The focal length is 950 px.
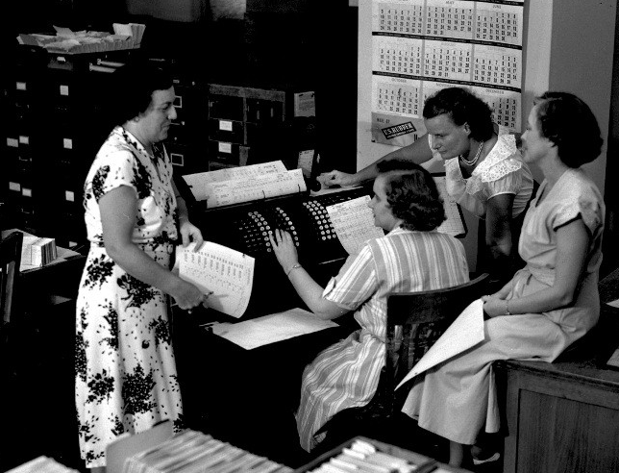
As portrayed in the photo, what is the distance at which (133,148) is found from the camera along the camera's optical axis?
3066mm

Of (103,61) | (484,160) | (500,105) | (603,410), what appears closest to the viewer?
(603,410)

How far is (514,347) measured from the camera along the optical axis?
2.94m

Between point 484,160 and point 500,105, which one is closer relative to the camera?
point 484,160

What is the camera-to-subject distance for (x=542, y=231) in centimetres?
293

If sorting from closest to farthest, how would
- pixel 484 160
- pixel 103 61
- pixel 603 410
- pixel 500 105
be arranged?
pixel 603 410 → pixel 484 160 → pixel 500 105 → pixel 103 61

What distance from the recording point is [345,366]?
10.5 feet

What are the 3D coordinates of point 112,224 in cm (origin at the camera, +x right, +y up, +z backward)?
(-62, 4, -299)

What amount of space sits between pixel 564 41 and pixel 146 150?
243 cm

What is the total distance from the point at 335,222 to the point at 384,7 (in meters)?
2.00

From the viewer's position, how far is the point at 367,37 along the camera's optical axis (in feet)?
17.7

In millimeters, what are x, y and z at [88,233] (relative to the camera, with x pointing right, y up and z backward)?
(-719, 11, -3108)

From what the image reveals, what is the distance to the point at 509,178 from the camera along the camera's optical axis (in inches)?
155

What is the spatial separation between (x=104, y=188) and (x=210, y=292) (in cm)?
50

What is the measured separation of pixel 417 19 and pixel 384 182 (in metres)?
2.28

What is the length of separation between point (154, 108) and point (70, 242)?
3488 millimetres

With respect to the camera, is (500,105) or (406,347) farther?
(500,105)

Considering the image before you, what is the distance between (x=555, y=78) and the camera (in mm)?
4652

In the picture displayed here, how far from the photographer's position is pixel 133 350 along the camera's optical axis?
317 cm

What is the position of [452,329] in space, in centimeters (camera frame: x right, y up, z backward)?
(45, -29, -300)

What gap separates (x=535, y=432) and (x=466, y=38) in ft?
8.55

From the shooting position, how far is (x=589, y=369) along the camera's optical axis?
2819 millimetres

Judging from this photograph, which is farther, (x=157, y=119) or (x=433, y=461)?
(x=157, y=119)
